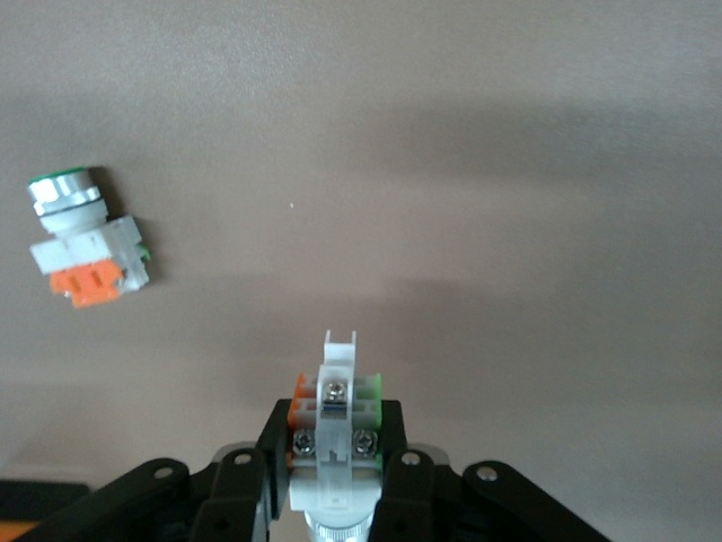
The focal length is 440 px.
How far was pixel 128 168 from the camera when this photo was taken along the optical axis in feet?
0.698

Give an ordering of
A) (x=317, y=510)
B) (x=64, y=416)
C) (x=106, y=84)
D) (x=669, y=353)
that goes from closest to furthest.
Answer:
1. (x=317, y=510)
2. (x=106, y=84)
3. (x=669, y=353)
4. (x=64, y=416)

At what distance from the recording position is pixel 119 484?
0.105 m

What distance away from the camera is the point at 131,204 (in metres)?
0.220

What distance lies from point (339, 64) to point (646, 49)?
0.438 feet

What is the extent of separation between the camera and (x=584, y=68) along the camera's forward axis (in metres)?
0.191

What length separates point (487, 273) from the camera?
0.746 ft

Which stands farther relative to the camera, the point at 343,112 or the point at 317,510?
the point at 343,112

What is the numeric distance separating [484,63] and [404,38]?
3.7 centimetres

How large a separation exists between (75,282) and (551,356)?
0.249 metres

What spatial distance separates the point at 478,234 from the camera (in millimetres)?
220

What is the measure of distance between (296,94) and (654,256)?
0.195 metres

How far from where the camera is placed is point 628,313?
0.765 ft

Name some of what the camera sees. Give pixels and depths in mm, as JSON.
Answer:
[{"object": "red button", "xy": [335, 395], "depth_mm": 133}]

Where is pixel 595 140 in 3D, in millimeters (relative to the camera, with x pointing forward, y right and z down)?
(202, 107, -63)

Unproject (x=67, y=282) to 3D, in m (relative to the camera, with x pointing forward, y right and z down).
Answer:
(0.206, -0.141, 0.003)

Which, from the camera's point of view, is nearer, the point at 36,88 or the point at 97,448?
the point at 36,88

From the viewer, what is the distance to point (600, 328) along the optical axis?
23.7cm
